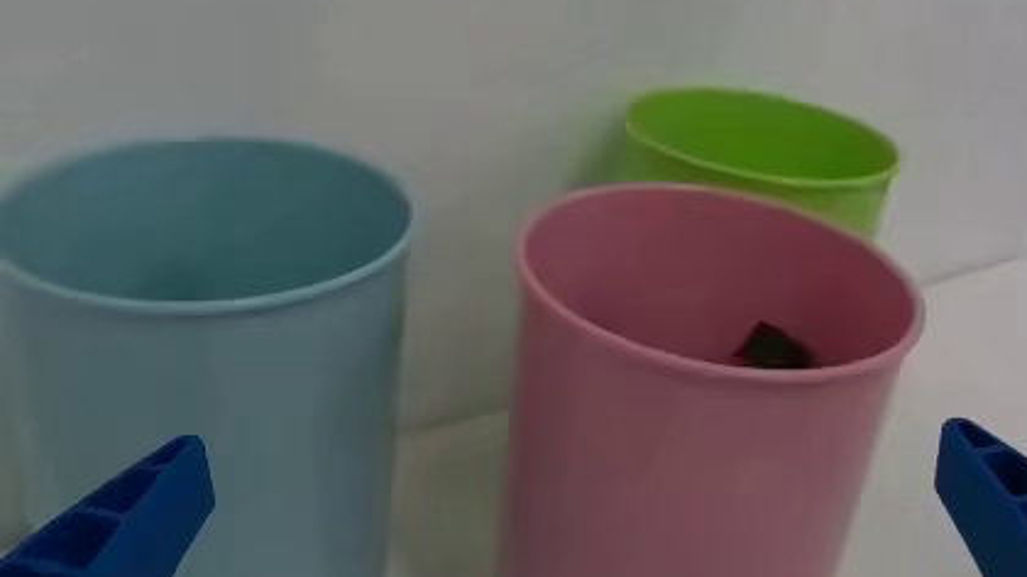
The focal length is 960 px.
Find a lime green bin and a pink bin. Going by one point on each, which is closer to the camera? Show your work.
Lime green bin: at (866, 184), depth ≈ 50.6 cm
Pink bin: at (671, 553), depth ≈ 35.3 cm
Depths: 35.3 < 50.6
Closer: pink bin
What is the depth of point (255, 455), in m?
0.354
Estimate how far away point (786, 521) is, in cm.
35.4
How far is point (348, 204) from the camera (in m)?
0.454
